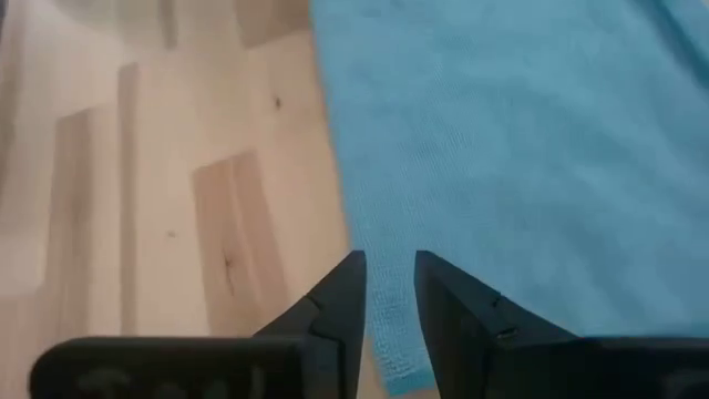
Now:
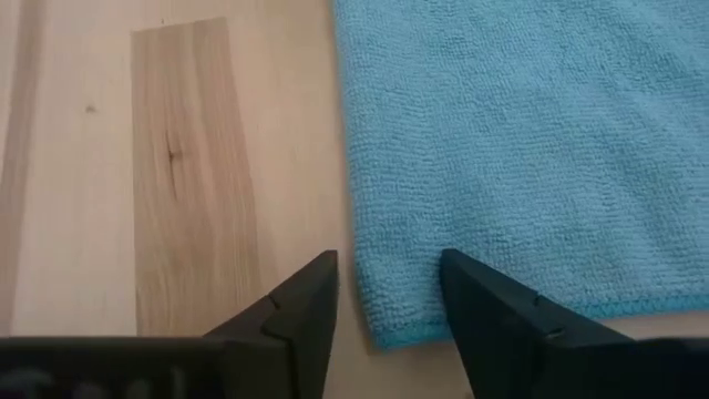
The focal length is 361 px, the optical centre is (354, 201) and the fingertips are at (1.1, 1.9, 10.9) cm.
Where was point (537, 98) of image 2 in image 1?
[497, 182]
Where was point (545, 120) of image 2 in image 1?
[505, 200]
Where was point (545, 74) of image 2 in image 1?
[503, 160]
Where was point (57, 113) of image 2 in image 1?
[152, 240]
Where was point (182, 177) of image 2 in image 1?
[235, 278]
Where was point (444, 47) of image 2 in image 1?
[418, 149]
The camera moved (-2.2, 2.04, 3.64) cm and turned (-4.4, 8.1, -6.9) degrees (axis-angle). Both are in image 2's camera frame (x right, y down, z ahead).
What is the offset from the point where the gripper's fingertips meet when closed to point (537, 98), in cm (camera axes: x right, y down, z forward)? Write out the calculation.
Same point in image 1: (497, 182)
Lens distortion: small
Corrected for the turn = (497, 182) rotated by (4.4, -8.1, 6.9) degrees = (444, 169)
Disparity in x = 444 − 537 = -93 px
Pixels from centre = 444 − 354 = 90 px
Depth = (focal length × move right − pixels from centre × move ahead) / disparity = (361 × (-2.2) − 90 × 3.64) / (-93) = (-794.2 − 327.6) / (-93) = -1121.8 / (-93) = 12.1 cm
Right of the camera = (x − centre x) × depth / focal length = (537 − 354) × 12.1 / 361 = 6.1 cm
Down from the camera = (y − centre y) × depth / focal length = (98 − 201) × 12.1 / 361 = -3.5 cm
From the fingertips = (right, down, depth) − fingertips = (6.1, -3.5, 12.1) − (1.1, 1.9, 10.9) = (5.0, -5.4, 1.2) cm
Between the fingers? no
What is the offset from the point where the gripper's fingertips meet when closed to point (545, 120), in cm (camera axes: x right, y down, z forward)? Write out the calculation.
Same point in image 1: (505, 200)
Lens distortion: small
Corrected for the turn = (505, 200) rotated by (4.4, -8.1, 6.9) degrees = (449, 187)
Disparity in x = 449 − 545 = -96 px
Pixels from centre = 449 − 354 = 95 px
Depth = (focal length × move right − pixels from centre × move ahead) / disparity = (361 × (-2.2) − 95 × 3.64) / (-96) = (-794.2 − 345.8) / (-96) = -1140 / (-96) = 11.9 cm
Right of the camera = (x − centre x) × depth / focal length = (545 − 354) × 11.9 / 361 = 6.3 cm
Down from the camera = (y − centre y) × depth / focal length = (120 − 201) × 11.9 / 361 = -2.7 cm
From the fingertips = (right, down, depth) − fingertips = (6.3, -2.7, 11.9) − (1.1, 1.9, 10.9) = (5.2, -4.6, 1.0) cm
Between the fingers? no
